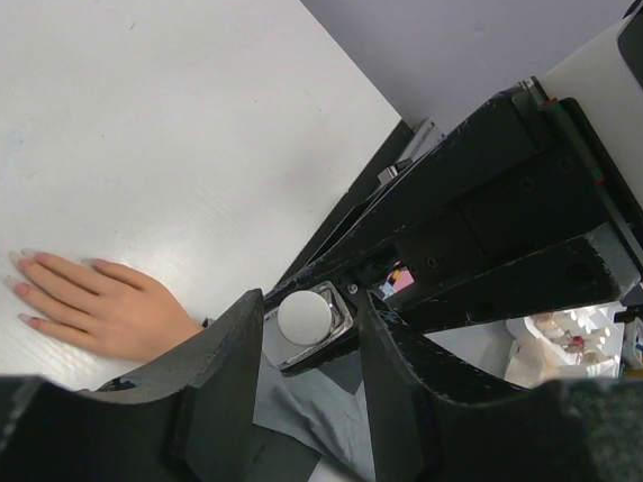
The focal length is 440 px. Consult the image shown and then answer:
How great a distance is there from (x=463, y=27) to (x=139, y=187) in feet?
1.741

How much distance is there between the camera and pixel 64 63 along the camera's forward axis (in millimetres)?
478

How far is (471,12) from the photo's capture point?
656 millimetres

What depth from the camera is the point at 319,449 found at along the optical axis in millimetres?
500

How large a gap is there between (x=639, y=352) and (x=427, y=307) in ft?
9.355

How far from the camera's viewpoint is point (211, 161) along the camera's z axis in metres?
0.543

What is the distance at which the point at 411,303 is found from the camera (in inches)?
6.43

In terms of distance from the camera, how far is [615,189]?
138 millimetres

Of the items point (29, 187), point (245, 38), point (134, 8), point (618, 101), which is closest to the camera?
point (618, 101)

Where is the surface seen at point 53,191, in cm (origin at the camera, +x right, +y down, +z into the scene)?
(-27.0, -5.0, 43.6)

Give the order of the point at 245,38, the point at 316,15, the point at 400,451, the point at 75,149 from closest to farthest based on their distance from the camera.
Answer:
the point at 400,451
the point at 75,149
the point at 245,38
the point at 316,15

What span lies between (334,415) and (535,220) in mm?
396

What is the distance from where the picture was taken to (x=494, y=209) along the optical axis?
0.159 m

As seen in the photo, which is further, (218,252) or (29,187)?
(218,252)

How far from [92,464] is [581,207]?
145 mm

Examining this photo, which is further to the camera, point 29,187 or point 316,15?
point 316,15

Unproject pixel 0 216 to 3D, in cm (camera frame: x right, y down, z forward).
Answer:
(-30.1, -2.3, 40.5)

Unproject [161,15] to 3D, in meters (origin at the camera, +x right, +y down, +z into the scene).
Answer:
(-0.206, -0.291, 0.563)

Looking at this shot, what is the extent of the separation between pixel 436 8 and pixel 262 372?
58.9 centimetres

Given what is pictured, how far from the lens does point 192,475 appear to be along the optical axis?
6.5cm

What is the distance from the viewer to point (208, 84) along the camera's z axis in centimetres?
57.3

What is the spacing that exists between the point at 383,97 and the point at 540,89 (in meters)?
0.717
